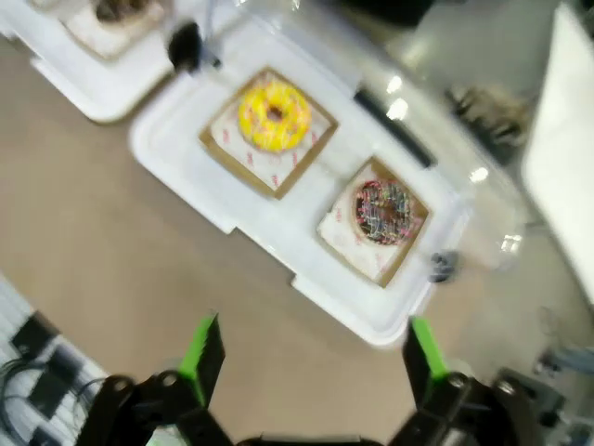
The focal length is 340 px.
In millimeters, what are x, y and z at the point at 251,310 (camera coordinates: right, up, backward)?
(-59, -103, -423)

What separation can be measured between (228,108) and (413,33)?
42.1 cm

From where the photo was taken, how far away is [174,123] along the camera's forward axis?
397 mm

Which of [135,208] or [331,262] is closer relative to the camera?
[135,208]

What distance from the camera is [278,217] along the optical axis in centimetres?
43.3

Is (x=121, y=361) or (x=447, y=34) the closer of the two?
(x=121, y=361)

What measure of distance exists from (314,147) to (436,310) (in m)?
0.324

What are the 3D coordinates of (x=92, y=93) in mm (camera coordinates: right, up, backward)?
(-274, 183, -365)

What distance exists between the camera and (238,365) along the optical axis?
1.351ft

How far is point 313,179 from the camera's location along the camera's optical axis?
45.1cm

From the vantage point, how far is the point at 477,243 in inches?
21.46

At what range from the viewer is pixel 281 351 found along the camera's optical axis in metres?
0.430

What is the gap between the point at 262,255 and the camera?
16.97 inches

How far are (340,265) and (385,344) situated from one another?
132 millimetres

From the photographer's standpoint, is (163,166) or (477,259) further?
(477,259)

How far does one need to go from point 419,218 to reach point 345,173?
0.420 ft

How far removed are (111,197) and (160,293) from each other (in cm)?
13.5

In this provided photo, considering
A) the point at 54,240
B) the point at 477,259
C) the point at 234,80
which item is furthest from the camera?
the point at 477,259

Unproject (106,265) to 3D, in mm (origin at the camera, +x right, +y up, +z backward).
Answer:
(-238, -43, -372)

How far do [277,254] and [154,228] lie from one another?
0.521 ft

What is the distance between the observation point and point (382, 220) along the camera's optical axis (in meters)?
0.441

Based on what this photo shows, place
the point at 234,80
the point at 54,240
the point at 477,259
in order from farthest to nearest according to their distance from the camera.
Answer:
the point at 477,259, the point at 234,80, the point at 54,240

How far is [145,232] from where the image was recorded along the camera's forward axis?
38.9 cm
